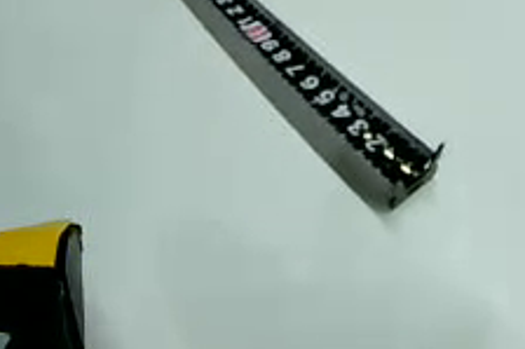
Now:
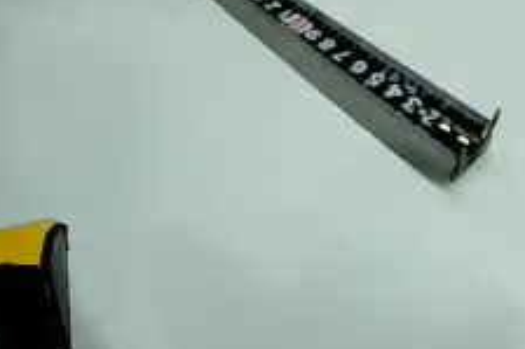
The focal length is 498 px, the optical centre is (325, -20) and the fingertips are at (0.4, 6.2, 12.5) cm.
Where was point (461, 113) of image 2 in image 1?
[406, 141]
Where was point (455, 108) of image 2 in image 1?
[400, 136]
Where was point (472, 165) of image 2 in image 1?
[411, 195]
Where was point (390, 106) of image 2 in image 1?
[335, 128]
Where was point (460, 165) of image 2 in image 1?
[398, 195]
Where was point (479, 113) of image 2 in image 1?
[423, 143]
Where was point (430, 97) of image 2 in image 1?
[377, 121]
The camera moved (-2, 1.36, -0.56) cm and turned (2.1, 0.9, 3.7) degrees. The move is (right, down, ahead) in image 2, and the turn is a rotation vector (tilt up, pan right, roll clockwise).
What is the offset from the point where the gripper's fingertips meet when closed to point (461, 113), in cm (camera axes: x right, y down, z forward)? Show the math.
Match in image 1: (406, 141)
Lens distortion: small
With the camera's turn undone = (406, 141) rotated by (-2.1, -0.9, -3.7) degrees = (410, 156)
Shift in x = 410 − 461 = -51 px
Pixels from centre = 410 − 325 = 85 px
Depth = (focal length × move right − pixels from centre × move ahead) / shift = (498 × (-2) − 85 × (-0.56)) / (-51) = (-996 − (-47.6)) / (-51) = -948.4 / (-51) = 18.6 cm
Right of the camera ≈ 5.4 cm
Down from the camera ≈ 5.2 cm
Offset = (right, down, depth) − fingertips = (5.4, 5.2, 18.6) − (0.4, 6.2, 12.5) = (5.0, -1.0, 6.1) cm
Between the fingers? no
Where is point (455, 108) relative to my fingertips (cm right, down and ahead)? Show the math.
Match in image 1: (400, 136)
Lens distortion: small
With the camera's turn undone = (400, 136) rotated by (-2.1, -0.9, -3.7) degrees = (403, 151)
Shift in x = 403 − 455 = -52 px
Pixels from centre = 403 − 325 = 78 px
Depth = (focal length × move right − pixels from centre × move ahead) / shift = (498 × (-2) − 78 × (-0.56)) / (-52) = (-996 − (-43.68)) / (-52) = -952.32 / (-52) = 18.3 cm
Right of the camera ≈ 5.0 cm
Down from the camera ≈ 5.0 cm
Offset = (right, down, depth) − fingertips = (5.0, 5.0, 18.3) − (0.4, 6.2, 12.5) = (4.6, -1.2, 5.8) cm
Between the fingers? no
